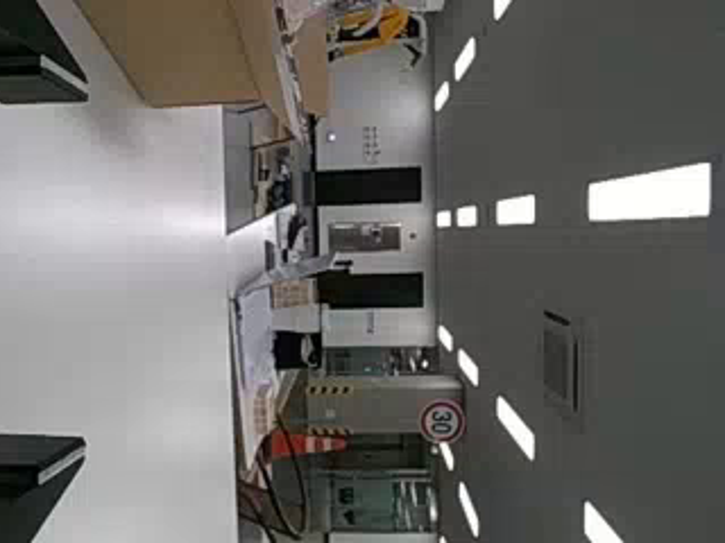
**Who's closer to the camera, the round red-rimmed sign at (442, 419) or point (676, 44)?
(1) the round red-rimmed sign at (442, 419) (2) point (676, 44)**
(2) point (676, 44)

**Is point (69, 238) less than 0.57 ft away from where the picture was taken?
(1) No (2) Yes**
(1) No

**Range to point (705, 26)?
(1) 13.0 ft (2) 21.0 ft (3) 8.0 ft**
(3) 8.0 ft

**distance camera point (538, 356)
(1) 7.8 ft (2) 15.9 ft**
(2) 15.9 ft

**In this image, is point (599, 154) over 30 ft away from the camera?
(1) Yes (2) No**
(2) No

